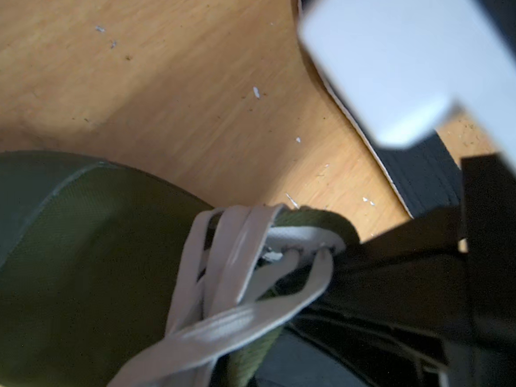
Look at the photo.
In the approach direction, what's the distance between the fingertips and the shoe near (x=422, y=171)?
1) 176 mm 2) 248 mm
1)

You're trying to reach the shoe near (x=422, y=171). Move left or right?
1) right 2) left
1)

